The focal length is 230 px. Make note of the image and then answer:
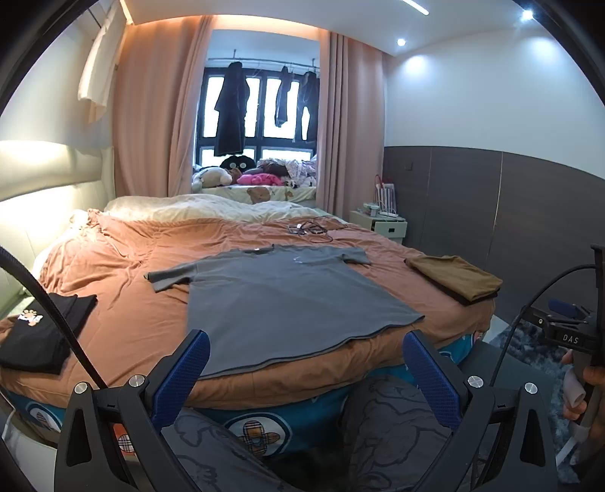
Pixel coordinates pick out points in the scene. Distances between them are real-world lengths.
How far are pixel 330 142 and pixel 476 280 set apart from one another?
1767 millimetres

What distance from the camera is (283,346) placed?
0.429m

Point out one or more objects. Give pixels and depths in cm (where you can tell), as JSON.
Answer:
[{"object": "grey T-shirt", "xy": [280, 291], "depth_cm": 64.3}, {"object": "bed", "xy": [125, 242], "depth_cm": 92.4}, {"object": "folded brown garment", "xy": [458, 278], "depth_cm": 68.0}, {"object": "black folded garment", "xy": [42, 333]}]

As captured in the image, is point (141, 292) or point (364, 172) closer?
point (141, 292)

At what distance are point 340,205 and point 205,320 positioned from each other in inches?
76.27

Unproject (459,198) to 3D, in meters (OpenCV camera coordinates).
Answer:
(1.231, -0.495, 1.502)

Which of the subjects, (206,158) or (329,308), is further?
(206,158)

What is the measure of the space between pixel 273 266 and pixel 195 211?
760mm

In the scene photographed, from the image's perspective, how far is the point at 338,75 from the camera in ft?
5.552

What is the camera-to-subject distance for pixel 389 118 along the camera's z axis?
2085 mm

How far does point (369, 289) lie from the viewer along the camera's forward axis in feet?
2.177

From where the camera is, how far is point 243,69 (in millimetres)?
2083

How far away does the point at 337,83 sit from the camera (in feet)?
5.653

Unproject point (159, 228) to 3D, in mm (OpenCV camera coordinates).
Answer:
(-817, -183, 1118)

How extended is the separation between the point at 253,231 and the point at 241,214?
0.251 m

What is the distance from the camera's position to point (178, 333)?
0.439m

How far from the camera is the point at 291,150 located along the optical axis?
2.900 m

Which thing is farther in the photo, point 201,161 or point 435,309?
point 201,161
